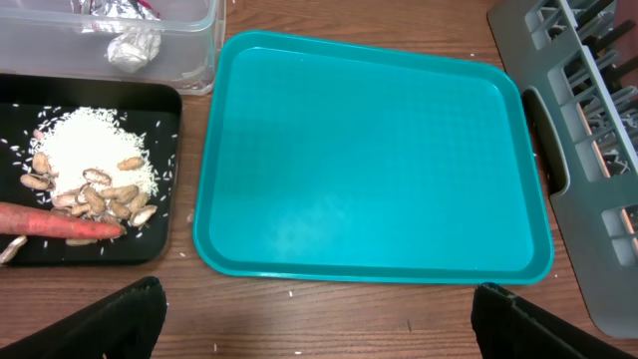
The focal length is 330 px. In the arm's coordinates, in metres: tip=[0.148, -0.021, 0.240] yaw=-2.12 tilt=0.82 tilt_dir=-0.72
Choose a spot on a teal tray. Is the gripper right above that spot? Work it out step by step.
Teal tray: pixel (371, 185)
Spot straight below the gripper: (272, 296)
Offset right in the image ≈ 0.108 m
Offset up in the image ≈ 0.125 m
Image right, in the arm's axes = (cos(yaw), sin(yaw)) = (cos(-2.12), sin(-2.12)) = (-0.522, -0.853)
Image up, in the arm's axes = (-sin(yaw), cos(yaw)) = (0.853, -0.522)
Move = offset right × image right + offset up × image up = 0.108 × (-0.522, -0.853) + 0.125 × (0.853, -0.522) = (0.050, -0.157) m
Target = tip + move = (0.148, -0.021) + (0.050, -0.157) = (0.198, -0.178) m
Length of the move = √(0.050² + (-0.157)²) = 0.165 m
Lined up (within 0.02 m)? 0.165 ≥ 0.02, so no
